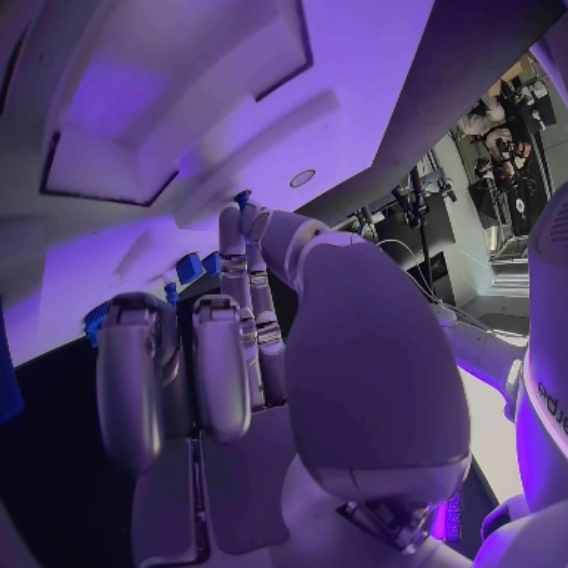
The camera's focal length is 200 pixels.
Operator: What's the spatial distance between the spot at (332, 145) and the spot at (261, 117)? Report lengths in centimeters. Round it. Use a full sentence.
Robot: The 3D distance between the spot at (332, 145) and the spot at (261, 117) comes to 7 cm.
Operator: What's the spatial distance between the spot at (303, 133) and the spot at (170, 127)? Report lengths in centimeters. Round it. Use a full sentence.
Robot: The 3D distance between the spot at (303, 133) and the spot at (170, 127) comes to 7 cm.
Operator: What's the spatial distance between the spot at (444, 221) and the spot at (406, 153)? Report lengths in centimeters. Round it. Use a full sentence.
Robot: The 3D distance between the spot at (444, 221) and the spot at (406, 153) comes to 136 cm.
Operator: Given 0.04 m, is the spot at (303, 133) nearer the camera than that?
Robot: no
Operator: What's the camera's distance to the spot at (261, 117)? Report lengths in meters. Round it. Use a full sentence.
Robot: Relative to the camera, the spot at (261, 117) sits at a depth of 0.08 m.
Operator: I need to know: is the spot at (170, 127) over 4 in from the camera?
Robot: no
